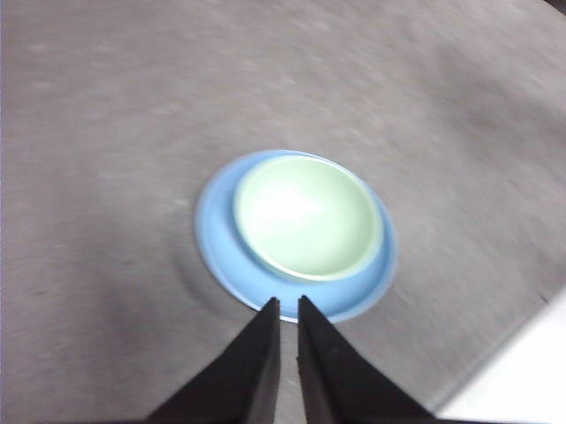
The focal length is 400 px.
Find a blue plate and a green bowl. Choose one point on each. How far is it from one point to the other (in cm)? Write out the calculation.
Blue plate: at (342, 299), depth: about 38.5 cm
Green bowl: at (307, 215), depth: about 43.2 cm
Offset in the image plane: about 8.6 cm
Depth offset = 43.2 - 38.5 = 4.7 cm
Total distance = sqrt(offset in the image plane^2 + depth offset^2) = sqrt(8.6^2 + 4.7^2) = 9.8 cm
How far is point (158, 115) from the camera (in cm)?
49.1
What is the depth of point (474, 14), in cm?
78.2
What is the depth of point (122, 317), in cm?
35.1
